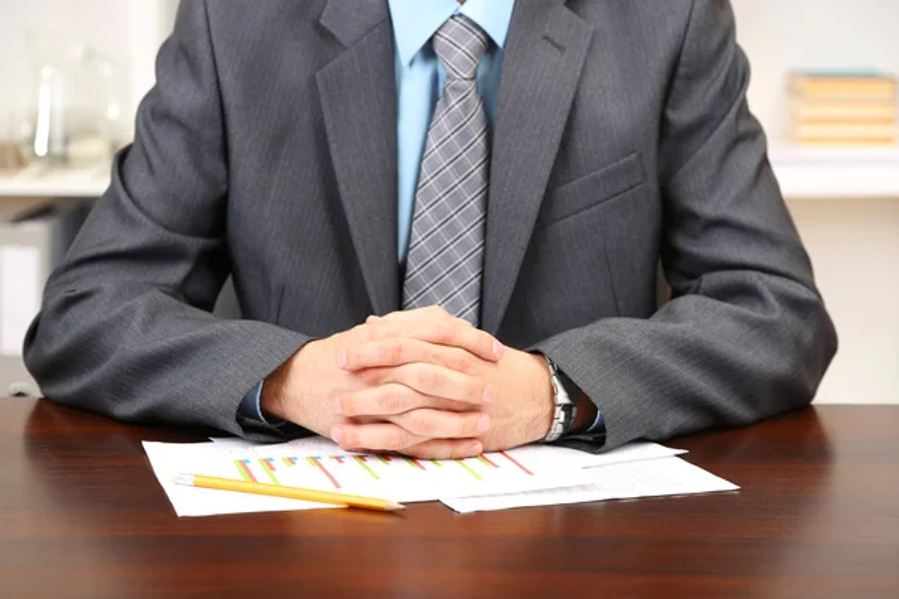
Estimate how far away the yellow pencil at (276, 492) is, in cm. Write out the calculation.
Opposite edges: (176, 478), (404, 506)
True size parallel to the image plane ≈ 19.5 cm
Apparent size = √((404 − 176)² + (506 − 478)²) = 230 px
Focal length ≈ 2260 px
Distance from the camera = focal length × true size / apparent size = 2260 × 19.5 / 230 = 191.6 cm
